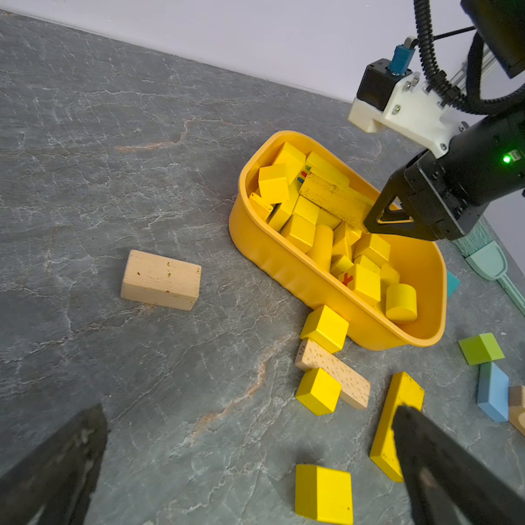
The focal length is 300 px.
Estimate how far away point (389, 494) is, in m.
0.259
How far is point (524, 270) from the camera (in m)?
0.560
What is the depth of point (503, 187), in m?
0.202
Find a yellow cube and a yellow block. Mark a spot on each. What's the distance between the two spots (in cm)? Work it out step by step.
Yellow cube: at (323, 485), depth ≈ 21.1 cm
Yellow block: at (320, 389), depth ≈ 24.9 cm
Offset in the image plane ≈ 5.0 cm
Depth offset = 24.9 − 21.1 = 3.8 cm
Distance = √(offset in the image plane² + depth offset²) = √(5.0² + 3.8²) = 6.3 cm
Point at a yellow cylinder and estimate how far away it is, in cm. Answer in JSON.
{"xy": [401, 298], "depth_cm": 32.0}
